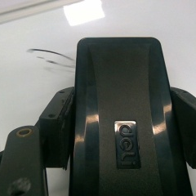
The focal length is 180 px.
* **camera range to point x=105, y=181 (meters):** 0.069
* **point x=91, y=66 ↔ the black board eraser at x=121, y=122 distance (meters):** 0.034
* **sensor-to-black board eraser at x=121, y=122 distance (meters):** 0.080
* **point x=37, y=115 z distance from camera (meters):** 0.118
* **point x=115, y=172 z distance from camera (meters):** 0.071
